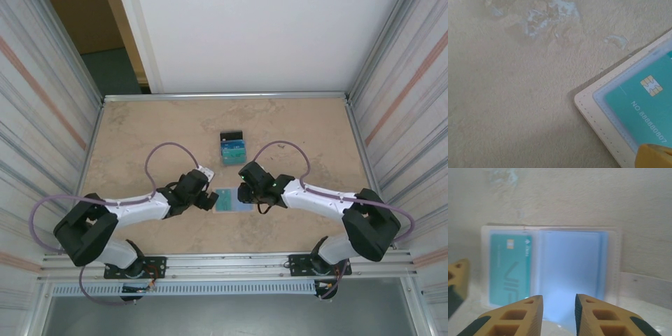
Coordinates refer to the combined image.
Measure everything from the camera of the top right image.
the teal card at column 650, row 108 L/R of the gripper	right
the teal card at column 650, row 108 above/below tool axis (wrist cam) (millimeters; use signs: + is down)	-6
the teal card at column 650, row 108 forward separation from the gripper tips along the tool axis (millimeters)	30
